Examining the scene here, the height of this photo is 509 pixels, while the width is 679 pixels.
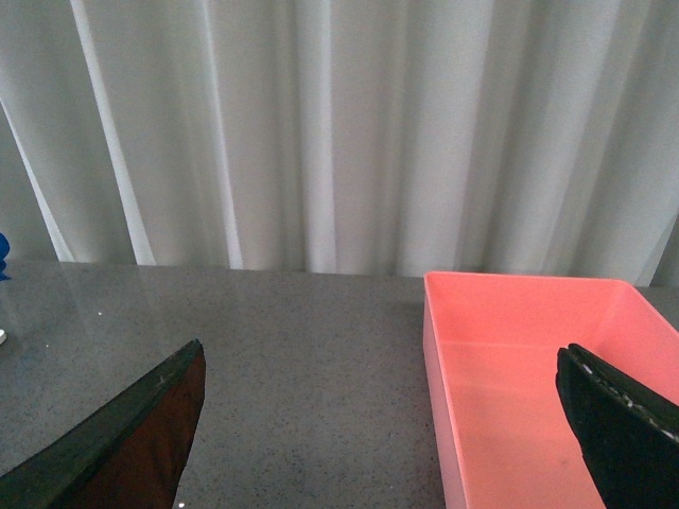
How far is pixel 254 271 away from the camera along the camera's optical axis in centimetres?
71.5

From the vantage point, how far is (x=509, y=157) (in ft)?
2.10

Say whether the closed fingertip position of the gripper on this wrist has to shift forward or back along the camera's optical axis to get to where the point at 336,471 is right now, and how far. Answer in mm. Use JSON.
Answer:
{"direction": "forward", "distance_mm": 295}

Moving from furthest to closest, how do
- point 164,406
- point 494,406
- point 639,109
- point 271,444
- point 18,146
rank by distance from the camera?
point 18,146, point 639,109, point 494,406, point 271,444, point 164,406

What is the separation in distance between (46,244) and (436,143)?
696mm

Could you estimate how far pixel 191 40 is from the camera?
0.58 metres

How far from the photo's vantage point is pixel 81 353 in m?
0.54

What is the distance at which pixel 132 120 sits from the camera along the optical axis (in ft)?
1.99

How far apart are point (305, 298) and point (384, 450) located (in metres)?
0.28

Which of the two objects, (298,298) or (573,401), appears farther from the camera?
(298,298)

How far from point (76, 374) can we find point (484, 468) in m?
0.47

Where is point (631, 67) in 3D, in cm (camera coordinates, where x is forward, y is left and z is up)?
(54.2, -37.9, 25.0)

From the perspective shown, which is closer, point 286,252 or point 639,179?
point 639,179

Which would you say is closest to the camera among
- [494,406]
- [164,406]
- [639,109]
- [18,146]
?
[164,406]

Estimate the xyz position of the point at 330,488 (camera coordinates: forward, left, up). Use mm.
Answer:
(381, 8, -207)

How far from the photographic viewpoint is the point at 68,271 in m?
0.72

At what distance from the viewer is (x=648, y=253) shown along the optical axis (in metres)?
0.63

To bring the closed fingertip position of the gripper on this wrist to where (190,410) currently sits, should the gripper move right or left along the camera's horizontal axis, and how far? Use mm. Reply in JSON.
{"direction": "left", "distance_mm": 40}

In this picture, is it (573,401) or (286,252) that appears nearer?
(573,401)

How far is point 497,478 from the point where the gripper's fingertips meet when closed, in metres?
0.36

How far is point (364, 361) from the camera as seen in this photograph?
20.69 inches

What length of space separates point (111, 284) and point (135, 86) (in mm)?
311

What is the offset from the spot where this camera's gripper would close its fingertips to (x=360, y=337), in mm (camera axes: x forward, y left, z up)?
(464, -20, -82)

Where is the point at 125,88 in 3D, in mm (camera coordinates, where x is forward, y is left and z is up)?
(583, 297, 238)

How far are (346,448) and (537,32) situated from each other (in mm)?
555

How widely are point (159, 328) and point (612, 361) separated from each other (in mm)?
584

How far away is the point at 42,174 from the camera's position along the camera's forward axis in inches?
25.83
